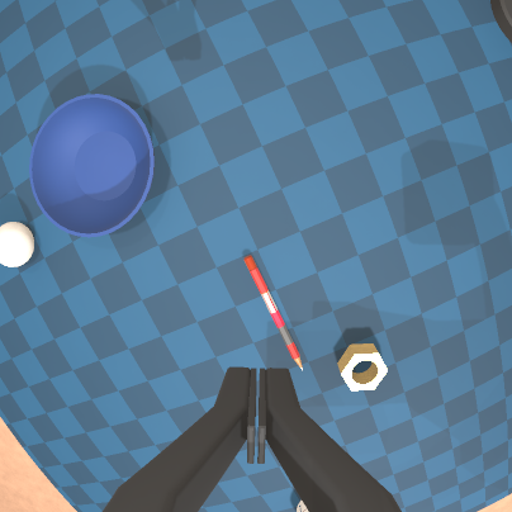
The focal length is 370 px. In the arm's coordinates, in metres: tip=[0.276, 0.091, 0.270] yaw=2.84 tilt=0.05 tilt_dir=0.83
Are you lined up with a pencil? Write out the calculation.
Pencil: pixel (273, 309)
Where the gripper would land: (265, 265)
Gap right in the picture ≈ 0.008 m
Gap up in the picture ≈ -0.037 m
Picture right, in the arm's axes = (cos(yaw), sin(yaw)) = (cos(2.84), sin(2.84)) = (-0.955, 0.297)
Picture up, in the arm's axes = (-sin(yaw), cos(yaw)) = (-0.297, -0.955)
Move = gap right × picture right + gap up × picture up = 0.008 × (-0.955, 0.297) + (-0.037) × (-0.297, -0.955) = (0.003, 0.038) m
New position = tip + move = (0.276, 0.091) + (0.003, 0.038) = (0.279, 0.129) m
Distance to move = √(0.003² + 0.038²) = 0.038 m
Lined up (within 0.02 m)? 0.038 ≥ 0.02, so no
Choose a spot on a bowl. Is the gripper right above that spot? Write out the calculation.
Bowl: pixel (91, 165)
Where the gripper would land: (265, 265)
Gap right in the picture ≈ -0.152 m
Gap up in the picture ≈ 0.088 m
Picture right, in the arm's axes = (cos(yaw), sin(yaw)) = (cos(2.84), sin(2.84)) = (-0.955, 0.297)
Picture up, in the arm's axes = (-sin(yaw), cos(yaw)) = (-0.297, -0.955)
Move = gap right × picture right + gap up × picture up = -0.152 × (-0.955, 0.297) + 0.088 × (-0.297, -0.955) = (0.119, -0.129) m
New position = tip + move = (0.276, 0.091) + (0.119, -0.129) = (0.395, -0.038) m
Distance to move = √(0.119² + (-0.129)²) = 0.176 m
Lined up (within 0.02 m)? 0.176 ≥ 0.02, so no
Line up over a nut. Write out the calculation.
Nut: pixel (365, 377)
Where the gripper would land: (265, 265)
Gap right in the picture ≈ 0.098 m
Gap up in the picture ≈ -0.103 m
Picture right, in the arm's axes = (cos(yaw), sin(yaw)) = (cos(2.84), sin(2.84)) = (-0.955, 0.297)
Picture up, in the arm's axes = (-sin(yaw), cos(yaw)) = (-0.297, -0.955)
Move = gap right × picture right + gap up × picture up = 0.098 × (-0.955, 0.297) + (-0.103) × (-0.297, -0.955) = (-0.063, 0.127) m
New position = tip + move = (0.276, 0.091) + (-0.063, 0.127) = (0.213, 0.218) m
Distance to move = √((-0.063)² + 0.127²) = 0.142 m
Lined up to begin with (within 0.02 m)? 0.142 ≥ 0.02, so no
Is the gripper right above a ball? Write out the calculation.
Ball: pixel (13, 243)
Where the gripper would land: (265, 265)
Gap right in the picture ≈ -0.221 m
Gap up in the picture ≈ 0.023 m
Picture right, in the arm's axes = (cos(yaw), sin(yaw)) = (cos(2.84), sin(2.84)) = (-0.955, 0.297)
Picture up, in the arm's axes = (-sin(yaw), cos(yaw)) = (-0.297, -0.955)
Move = gap right × picture right + gap up × picture up = -0.221 × (-0.955, 0.297) + 0.023 × (-0.297, -0.955) = (0.204, -0.088) m
New position = tip + move = (0.276, 0.091) + (0.204, -0.088) = (0.480, 0.003) m
Distance to move = √(0.204² + (-0.088)²) = 0.222 m
Lined up (within 0.02 m)? 0.222 ≥ 0.02, so no
